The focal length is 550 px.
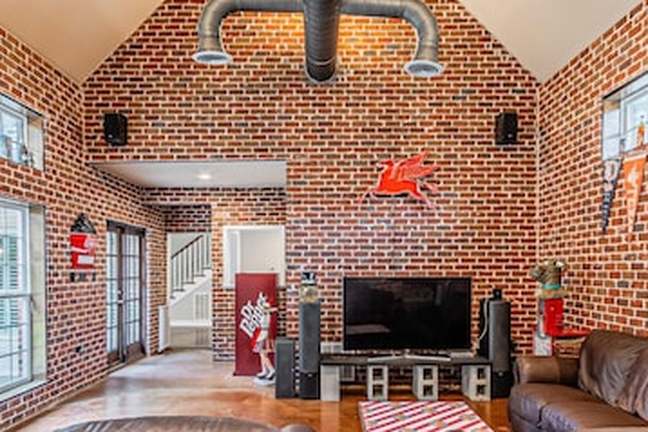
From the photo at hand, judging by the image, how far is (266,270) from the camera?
8305 millimetres

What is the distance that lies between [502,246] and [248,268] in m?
3.91

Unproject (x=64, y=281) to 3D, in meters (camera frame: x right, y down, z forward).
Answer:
(-2.59, 0.67, 5.49)

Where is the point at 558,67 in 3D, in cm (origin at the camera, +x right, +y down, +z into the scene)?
(234, -146, 557)

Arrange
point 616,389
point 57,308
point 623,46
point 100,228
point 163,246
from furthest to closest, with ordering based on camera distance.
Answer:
point 163,246 > point 100,228 > point 57,308 > point 623,46 > point 616,389

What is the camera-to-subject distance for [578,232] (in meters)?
5.05

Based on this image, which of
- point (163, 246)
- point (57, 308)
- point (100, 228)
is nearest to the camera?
point (57, 308)

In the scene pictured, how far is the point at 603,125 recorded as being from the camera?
4.69 meters

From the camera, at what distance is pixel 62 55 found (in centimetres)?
540

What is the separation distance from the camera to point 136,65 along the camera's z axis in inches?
237

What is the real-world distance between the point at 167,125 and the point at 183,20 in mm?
1105

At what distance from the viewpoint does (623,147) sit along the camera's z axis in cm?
443

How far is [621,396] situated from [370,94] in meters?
3.81

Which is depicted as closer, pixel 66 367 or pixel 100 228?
pixel 66 367

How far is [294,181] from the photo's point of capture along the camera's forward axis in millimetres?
5955

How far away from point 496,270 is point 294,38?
130 inches

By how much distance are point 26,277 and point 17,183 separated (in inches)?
35.2

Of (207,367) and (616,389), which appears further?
(207,367)

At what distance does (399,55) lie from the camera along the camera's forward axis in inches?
236

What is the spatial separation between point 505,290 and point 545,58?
94.7 inches

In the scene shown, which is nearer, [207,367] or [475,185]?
[475,185]

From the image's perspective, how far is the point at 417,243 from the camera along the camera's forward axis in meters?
5.92

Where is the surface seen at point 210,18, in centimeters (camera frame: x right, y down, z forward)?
(-95, -164, 480)
